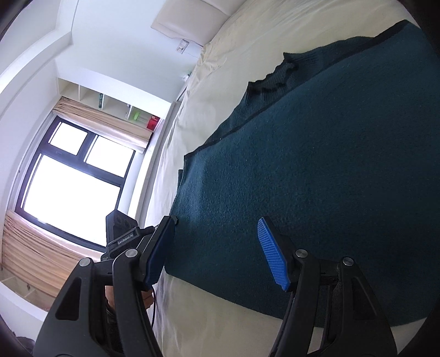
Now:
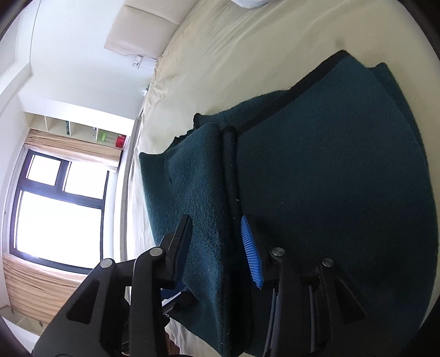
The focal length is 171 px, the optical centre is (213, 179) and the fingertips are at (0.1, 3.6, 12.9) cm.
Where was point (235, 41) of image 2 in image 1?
[312, 13]
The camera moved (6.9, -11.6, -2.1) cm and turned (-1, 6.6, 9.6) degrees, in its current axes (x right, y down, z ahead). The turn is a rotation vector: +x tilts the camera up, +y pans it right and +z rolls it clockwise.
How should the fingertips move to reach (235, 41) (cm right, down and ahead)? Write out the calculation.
Same point in image 1: (312, 13)
Lens distortion: too large to triangulate
Depth ≈ 16.4 cm
Right of the camera ≈ 2.8 cm
Down from the camera ≈ -17.7 cm
Offset = (right, down, depth) − fingertips = (2.8, -17.7, 16.4) − (0.1, 3.6, 12.9) = (2.7, -21.3, 3.5) cm
Between the fingers? no
